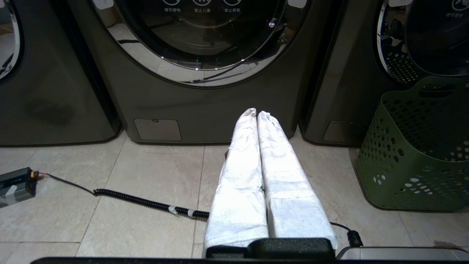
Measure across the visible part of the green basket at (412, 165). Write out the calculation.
Physical size ≈ 37.4 cm
Edge pixels: (412, 88), (412, 209)
Apparent size = 209 - 88 = 121 px
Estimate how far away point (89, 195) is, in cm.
80.6
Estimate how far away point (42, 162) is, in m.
0.893
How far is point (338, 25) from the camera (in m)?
0.654
